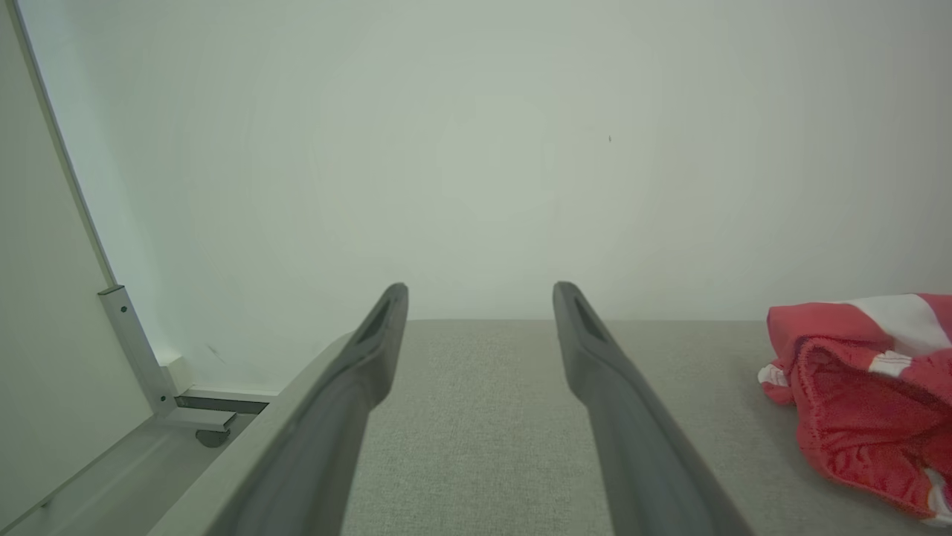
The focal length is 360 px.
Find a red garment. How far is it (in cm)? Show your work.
Location: (860, 367)
Opposite edges: (855, 301), (855, 486)
Apparent size = 486 − 301 = 185 px
Actual size ≈ 13.4 cm
Distance = focal length × actual size ÷ apparent size = 360 × 13.4 ÷ 185 = 26.1 cm
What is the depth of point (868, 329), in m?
0.250
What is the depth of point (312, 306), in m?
0.756
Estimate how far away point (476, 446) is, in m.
0.307
